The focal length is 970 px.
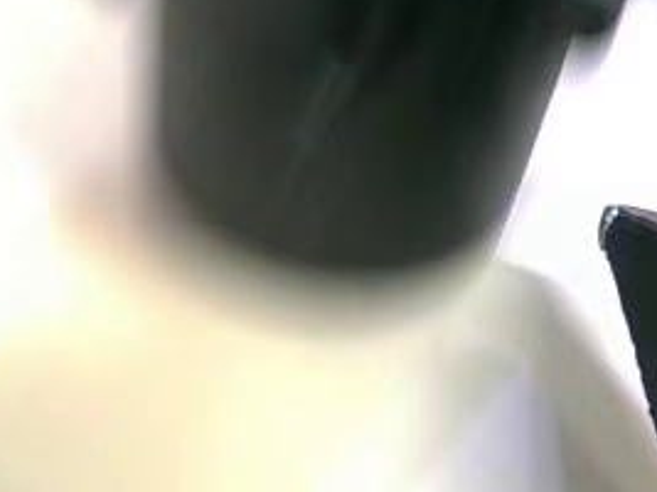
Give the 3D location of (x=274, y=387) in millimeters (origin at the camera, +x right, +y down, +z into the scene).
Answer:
(-6, 15, 107)

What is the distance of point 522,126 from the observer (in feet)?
0.372

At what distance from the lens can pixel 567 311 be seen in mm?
119

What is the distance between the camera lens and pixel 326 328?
0.113m

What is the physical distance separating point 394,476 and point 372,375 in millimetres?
12

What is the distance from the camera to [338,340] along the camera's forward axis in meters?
0.112

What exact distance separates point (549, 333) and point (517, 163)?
0.79 inches

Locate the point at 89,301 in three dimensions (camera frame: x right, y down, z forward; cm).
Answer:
(-2.7, 0.6, 10.9)

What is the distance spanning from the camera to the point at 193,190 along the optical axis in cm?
11.8

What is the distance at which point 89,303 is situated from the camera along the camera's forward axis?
109 millimetres

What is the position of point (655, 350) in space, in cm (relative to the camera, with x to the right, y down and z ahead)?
(3.0, 0.9, 9.4)

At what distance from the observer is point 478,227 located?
0.395 feet

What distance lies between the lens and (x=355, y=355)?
11.1 centimetres

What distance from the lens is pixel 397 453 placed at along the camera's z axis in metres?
0.105
